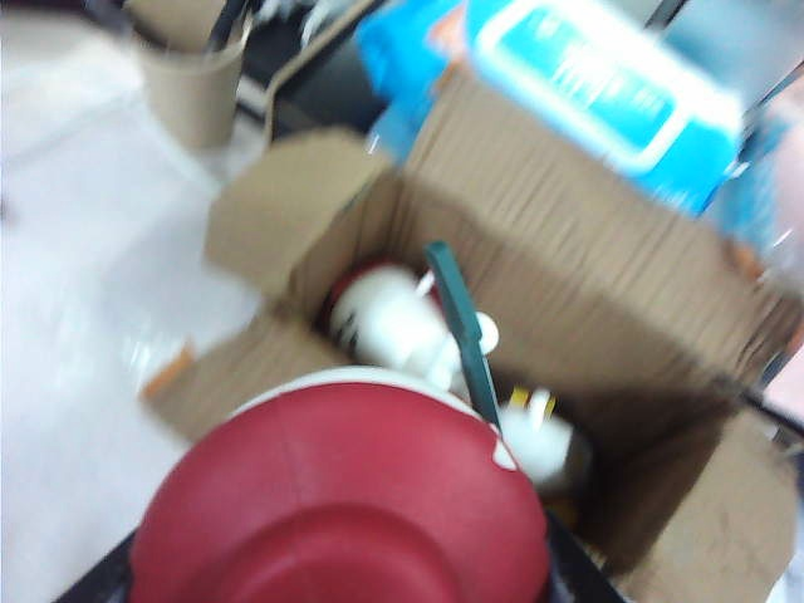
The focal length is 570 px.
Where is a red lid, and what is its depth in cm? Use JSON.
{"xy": [349, 493], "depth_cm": 7.7}
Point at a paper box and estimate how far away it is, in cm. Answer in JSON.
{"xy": [621, 307], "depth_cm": 27.2}
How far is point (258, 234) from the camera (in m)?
0.260
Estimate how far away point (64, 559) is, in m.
0.295
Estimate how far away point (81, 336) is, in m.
0.347
